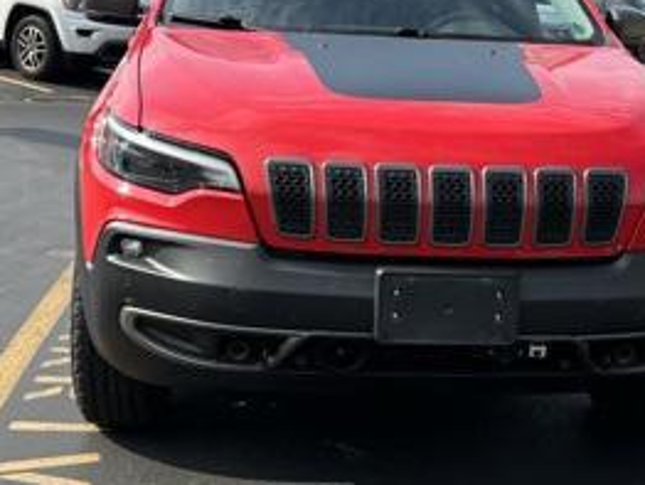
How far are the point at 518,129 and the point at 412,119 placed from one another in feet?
0.98

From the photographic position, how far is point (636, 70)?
13.8 feet

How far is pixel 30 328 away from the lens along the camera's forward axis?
531 centimetres

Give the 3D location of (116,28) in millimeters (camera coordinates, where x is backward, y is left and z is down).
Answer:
(-14450, 2423, -2532)

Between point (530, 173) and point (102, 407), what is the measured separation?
5.34 ft

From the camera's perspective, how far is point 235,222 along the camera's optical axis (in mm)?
3276

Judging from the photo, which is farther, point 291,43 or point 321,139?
point 291,43

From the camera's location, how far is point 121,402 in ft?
13.0

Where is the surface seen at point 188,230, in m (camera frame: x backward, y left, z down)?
(-3.31, 0.36, -0.03)

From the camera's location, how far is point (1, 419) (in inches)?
168

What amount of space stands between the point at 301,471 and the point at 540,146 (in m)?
1.33

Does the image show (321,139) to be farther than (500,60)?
No

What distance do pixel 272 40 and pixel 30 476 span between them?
1.63 m

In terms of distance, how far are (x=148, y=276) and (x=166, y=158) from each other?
331 mm

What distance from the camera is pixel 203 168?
3322mm

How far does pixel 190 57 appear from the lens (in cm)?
387

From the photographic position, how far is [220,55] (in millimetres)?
3904

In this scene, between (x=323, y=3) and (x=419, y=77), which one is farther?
(x=323, y=3)

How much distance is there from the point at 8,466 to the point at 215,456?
649mm

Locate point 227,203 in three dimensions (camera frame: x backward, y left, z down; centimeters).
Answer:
(-328, 25, -11)

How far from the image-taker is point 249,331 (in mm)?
3242
